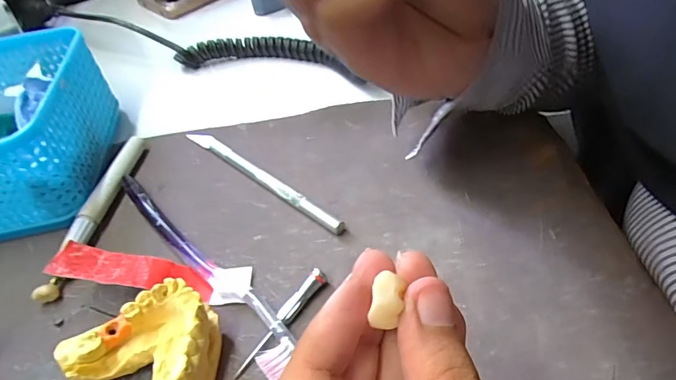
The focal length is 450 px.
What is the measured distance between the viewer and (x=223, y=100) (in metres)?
0.393

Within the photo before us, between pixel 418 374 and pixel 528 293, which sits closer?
pixel 418 374

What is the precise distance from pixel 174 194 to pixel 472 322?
0.186 meters

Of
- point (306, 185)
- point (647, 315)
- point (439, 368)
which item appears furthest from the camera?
point (306, 185)

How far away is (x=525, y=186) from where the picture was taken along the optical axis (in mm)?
258

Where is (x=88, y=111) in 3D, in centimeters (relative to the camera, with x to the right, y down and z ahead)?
(-15.9, -5.0, 29.1)

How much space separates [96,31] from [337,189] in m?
0.316

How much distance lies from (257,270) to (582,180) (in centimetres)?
18.7

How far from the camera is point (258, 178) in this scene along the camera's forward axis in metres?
0.274

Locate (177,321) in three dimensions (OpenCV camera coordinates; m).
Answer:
(-0.071, 0.058, 0.201)

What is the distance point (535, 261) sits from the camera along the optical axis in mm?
221

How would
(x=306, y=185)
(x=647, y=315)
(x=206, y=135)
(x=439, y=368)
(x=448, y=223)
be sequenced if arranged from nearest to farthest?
1. (x=439, y=368)
2. (x=647, y=315)
3. (x=448, y=223)
4. (x=306, y=185)
5. (x=206, y=135)

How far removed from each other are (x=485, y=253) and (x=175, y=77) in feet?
0.948

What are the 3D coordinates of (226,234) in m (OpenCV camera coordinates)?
(-0.062, 0.025, 0.253)

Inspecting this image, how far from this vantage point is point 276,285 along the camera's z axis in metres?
0.226

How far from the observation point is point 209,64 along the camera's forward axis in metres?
0.380

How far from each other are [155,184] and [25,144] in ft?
0.239

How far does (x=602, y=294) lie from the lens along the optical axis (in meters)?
0.205

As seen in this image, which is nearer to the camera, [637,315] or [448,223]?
[637,315]

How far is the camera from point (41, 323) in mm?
222

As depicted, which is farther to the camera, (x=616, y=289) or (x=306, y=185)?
(x=306, y=185)

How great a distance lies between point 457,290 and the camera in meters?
0.215
